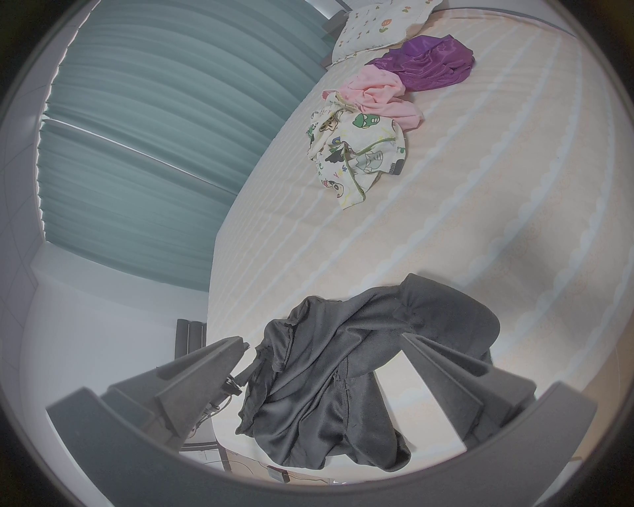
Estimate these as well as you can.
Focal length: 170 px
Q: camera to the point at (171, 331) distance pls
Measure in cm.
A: The point at (171, 331) sits about 170.4 cm away.
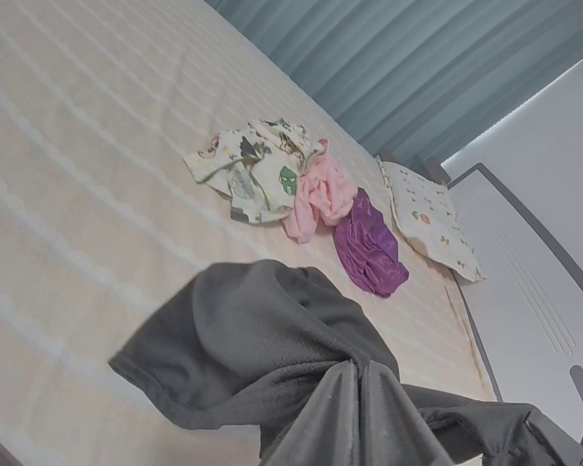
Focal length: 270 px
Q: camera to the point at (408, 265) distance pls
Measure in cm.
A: The point at (408, 265) sits about 74.6 cm away.
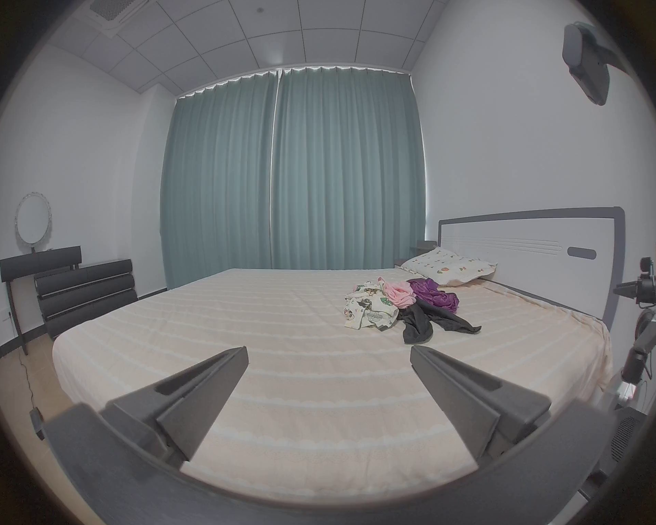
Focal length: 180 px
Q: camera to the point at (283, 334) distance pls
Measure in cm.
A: The point at (283, 334) sits about 49.0 cm away.
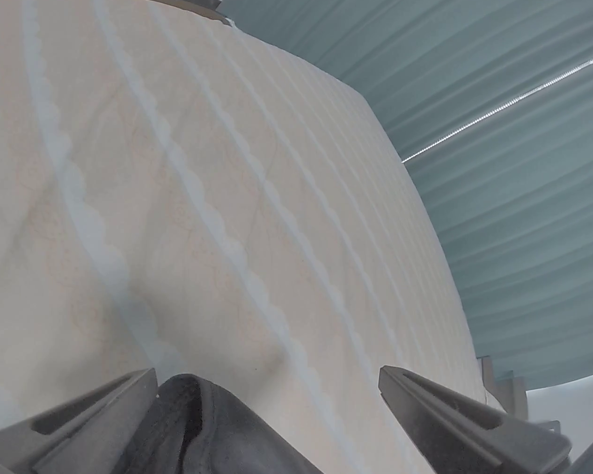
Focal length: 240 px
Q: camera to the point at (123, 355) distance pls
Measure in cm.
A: The point at (123, 355) sits about 8.9 cm away.
